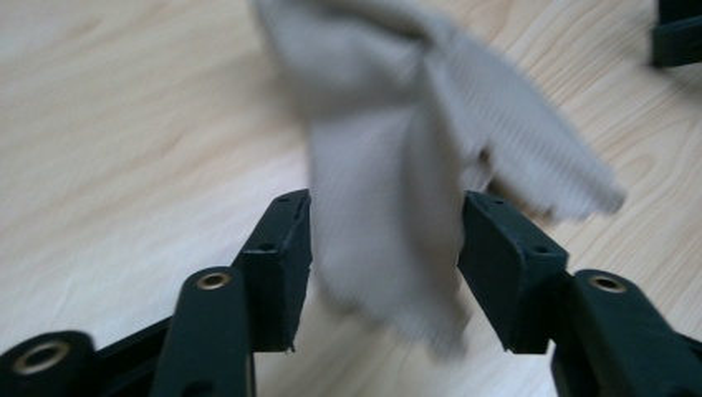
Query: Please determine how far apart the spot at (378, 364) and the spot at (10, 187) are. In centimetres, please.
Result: 15.1cm
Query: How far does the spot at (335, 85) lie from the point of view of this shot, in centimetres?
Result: 14.2cm
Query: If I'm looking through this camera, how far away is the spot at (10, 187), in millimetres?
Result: 135mm
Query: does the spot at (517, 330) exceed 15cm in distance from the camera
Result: nope
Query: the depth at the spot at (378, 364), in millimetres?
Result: 118mm
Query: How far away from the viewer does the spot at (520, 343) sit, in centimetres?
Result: 7.4cm
